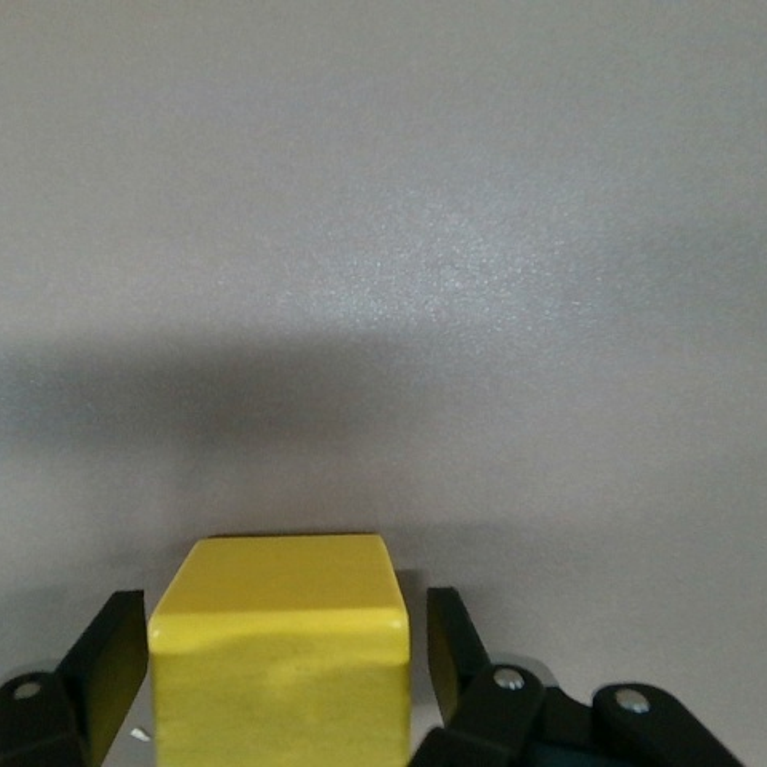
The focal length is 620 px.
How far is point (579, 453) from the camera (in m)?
0.165
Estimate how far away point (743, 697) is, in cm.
17.0
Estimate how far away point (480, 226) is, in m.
0.160
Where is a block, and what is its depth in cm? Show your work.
Position in the image: (278, 635)
Edges: (151, 651), (408, 651)
Size in the image = 408 − 151 = 257 px
True size ≈ 5.1 cm
Depth = focal length × true size / size in the image = 620 × 5.1 / 257 = 12.3 cm
